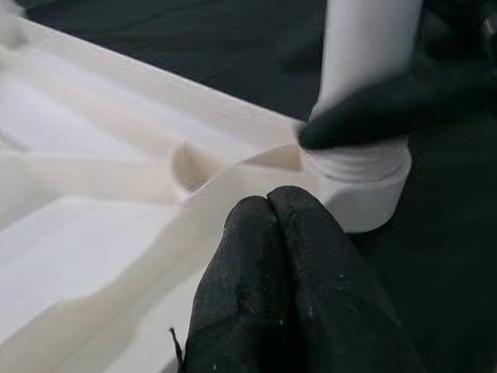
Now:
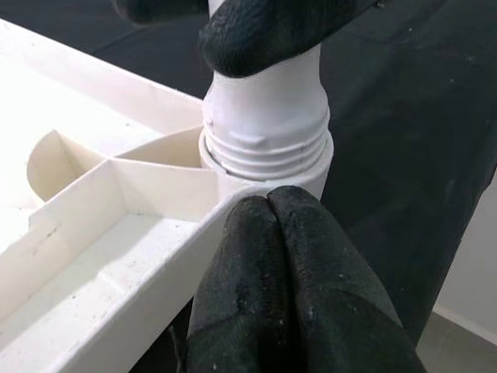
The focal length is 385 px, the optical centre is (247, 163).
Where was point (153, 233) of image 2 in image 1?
hidden
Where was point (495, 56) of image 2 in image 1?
out of view
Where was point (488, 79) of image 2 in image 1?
out of view
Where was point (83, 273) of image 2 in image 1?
hidden
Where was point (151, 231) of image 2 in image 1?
hidden
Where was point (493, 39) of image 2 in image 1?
out of view
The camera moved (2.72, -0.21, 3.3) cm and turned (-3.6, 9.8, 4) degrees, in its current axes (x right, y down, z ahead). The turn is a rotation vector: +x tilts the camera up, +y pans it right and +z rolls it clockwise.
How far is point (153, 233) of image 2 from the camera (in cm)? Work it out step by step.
Match in image 1: hidden, so can't triangulate
Depth: about 18.7 cm
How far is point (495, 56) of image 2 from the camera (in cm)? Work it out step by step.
Match in image 1: out of view, so can't triangulate
Depth: about 32.1 cm
